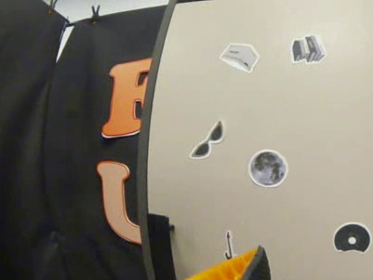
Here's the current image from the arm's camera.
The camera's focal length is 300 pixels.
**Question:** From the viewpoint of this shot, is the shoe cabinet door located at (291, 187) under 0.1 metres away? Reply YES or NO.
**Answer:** NO.

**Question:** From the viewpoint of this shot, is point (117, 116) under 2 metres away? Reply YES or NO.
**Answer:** YES.

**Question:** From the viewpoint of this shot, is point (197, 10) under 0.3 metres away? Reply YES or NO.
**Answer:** NO.

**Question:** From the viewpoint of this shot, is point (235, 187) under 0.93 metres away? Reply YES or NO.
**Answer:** YES.

